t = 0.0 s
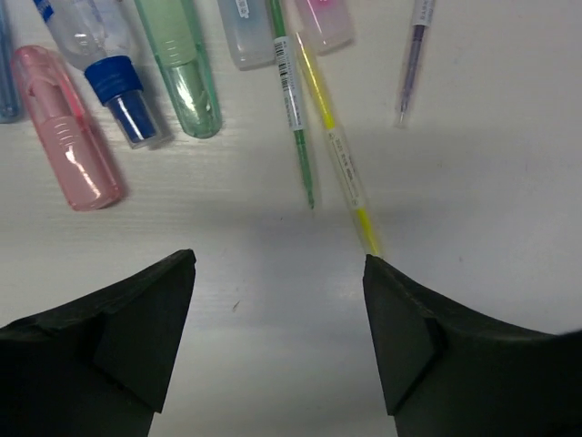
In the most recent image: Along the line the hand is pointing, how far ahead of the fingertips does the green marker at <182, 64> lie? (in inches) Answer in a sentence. I'd say 3.7in.
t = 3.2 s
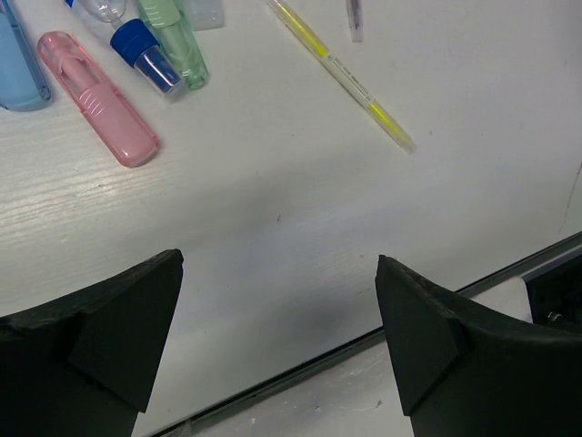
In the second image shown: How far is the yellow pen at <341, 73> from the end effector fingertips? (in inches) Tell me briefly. About 6.9in from the yellow pen at <341, 73>.
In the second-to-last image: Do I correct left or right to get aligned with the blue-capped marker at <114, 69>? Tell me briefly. Confirmed: left.
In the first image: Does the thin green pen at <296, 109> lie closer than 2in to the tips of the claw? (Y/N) N
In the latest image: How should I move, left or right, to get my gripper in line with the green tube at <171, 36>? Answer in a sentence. I'm going with left.
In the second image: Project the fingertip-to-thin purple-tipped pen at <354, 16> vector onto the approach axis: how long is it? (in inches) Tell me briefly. Around 8.0in forward.
